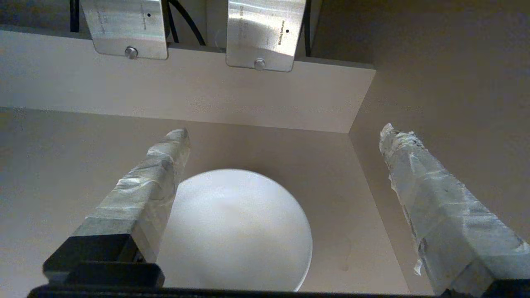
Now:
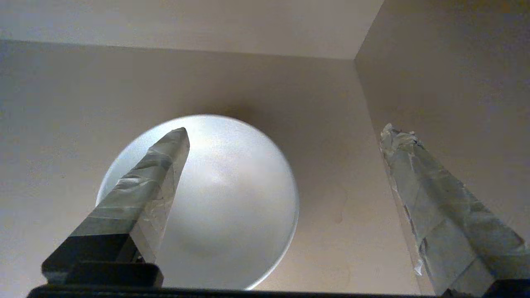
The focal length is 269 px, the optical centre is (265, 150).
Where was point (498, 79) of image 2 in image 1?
[459, 143]
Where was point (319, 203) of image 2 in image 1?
[327, 252]
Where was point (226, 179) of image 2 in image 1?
[246, 225]
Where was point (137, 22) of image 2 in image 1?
[173, 98]
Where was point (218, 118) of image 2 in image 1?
[243, 172]
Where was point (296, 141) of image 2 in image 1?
[304, 197]
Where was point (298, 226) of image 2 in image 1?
[309, 272]
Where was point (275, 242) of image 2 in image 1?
[292, 277]
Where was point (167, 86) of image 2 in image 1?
[193, 149]
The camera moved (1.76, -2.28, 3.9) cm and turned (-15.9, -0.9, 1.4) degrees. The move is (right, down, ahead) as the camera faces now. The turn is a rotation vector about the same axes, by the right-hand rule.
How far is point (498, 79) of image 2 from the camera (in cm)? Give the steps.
Match in image 1: (459, 143)
Lens distortion: small
Corrected for the turn = (459, 143) rotated by (15.9, 0.9, -1.4) degrees = (474, 60)
Disparity in x = 474 − 498 = -24 px
Pixels from centre = 474 − 265 = 209 px
Depth = (focal length × move right − pixels from centre × move ahead) / disparity = (269 × 1.76 − 209 × 3.9) / (-24) = (473.44 − 815.1) / (-24) = -341.66 / (-24) = 14.2 cm
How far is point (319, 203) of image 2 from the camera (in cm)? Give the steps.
Match in image 1: (327, 252)
Lens distortion: small
Corrected for the turn = (327, 252) rotated by (15.9, 0.9, -1.4) degrees = (329, 172)
Disparity in y = 172 − 203 = -31 px
Pixels from centre = 172 − 150 = 22 px
Depth = (focal length × move down − pixels from centre × move ahead) / disparity = (269 × (-2.28) − 22 × 3.9) / (-31) = (-613.32 − 85.8) / (-31) = -699.12 / (-31) = 22.6 cm
